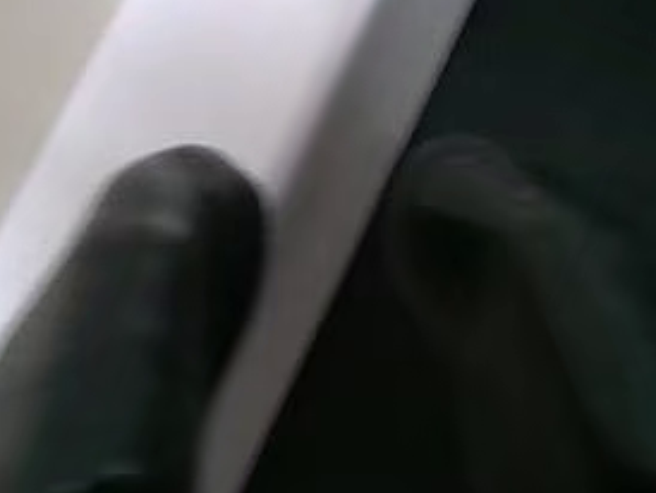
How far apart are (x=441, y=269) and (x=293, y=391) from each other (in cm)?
2.2

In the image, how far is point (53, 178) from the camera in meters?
0.13

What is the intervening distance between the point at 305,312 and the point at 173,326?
45 mm

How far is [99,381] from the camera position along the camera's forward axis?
63 mm

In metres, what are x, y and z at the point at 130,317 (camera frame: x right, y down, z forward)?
(-0.014, 0.005, 0.066)

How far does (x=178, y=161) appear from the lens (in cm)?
10.1

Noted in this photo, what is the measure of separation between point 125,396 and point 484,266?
36 millimetres

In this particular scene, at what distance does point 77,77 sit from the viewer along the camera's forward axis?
0.440 ft

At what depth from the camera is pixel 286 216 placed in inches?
4.27

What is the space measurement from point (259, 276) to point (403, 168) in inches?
1.11

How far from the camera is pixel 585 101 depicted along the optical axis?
0.12 metres

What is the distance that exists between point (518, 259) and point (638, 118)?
0.04 meters

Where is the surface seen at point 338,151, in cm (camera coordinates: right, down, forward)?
(0.1, -1.1, 11.5)

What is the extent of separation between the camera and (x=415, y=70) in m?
0.12

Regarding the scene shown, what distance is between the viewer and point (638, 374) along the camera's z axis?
63mm

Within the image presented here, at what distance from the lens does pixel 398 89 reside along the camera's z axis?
4.80 inches

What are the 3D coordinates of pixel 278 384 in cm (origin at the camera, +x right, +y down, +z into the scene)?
(-0.5, 1.5, 10.7)
